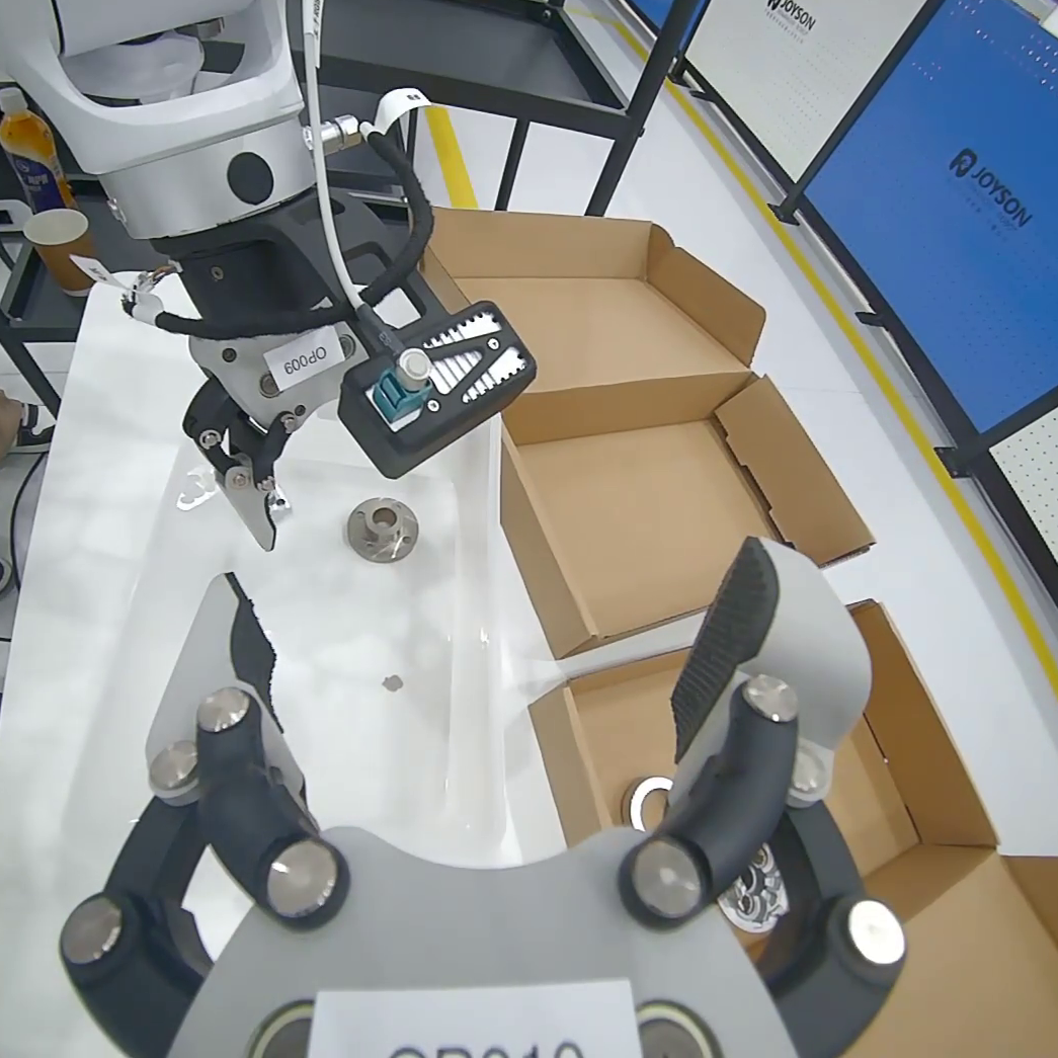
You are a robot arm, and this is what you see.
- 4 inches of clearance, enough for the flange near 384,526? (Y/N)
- Y.
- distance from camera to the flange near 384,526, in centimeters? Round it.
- 38 centimeters.
